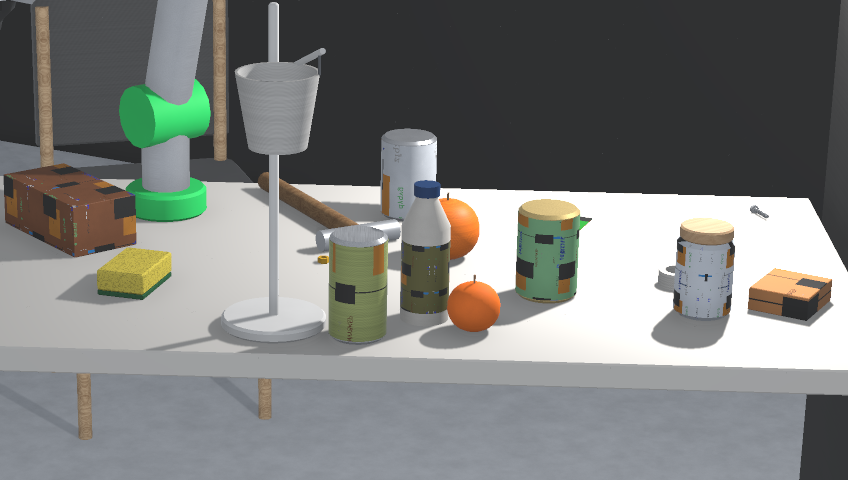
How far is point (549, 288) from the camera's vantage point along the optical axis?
2470 millimetres

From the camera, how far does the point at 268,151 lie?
218.8 cm

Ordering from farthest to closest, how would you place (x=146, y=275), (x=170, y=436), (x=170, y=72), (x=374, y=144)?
(x=374, y=144)
(x=170, y=436)
(x=170, y=72)
(x=146, y=275)

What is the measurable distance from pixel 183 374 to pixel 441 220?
0.340m

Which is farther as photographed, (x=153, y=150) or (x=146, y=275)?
(x=153, y=150)

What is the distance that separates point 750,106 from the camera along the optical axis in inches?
207.41

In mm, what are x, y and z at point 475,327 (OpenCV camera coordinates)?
(59, 99, 2363)

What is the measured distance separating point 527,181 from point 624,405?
4.056ft

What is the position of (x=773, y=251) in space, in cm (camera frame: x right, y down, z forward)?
(45.2, 1.5, 268.7)

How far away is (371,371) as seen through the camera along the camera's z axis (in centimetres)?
230.7

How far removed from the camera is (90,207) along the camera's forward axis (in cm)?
259.4

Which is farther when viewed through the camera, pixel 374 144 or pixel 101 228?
pixel 374 144

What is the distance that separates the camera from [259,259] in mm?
2610

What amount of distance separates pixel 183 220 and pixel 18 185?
0.222 metres

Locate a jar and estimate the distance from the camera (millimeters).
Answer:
[704, 269], 2410 millimeters

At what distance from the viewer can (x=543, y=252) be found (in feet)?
8.060

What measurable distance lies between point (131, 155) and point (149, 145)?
348.5 centimetres

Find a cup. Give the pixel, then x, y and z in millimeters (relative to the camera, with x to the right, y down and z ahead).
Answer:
[277,105], at (-152, -140, 2163)

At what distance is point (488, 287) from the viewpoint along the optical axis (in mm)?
2372
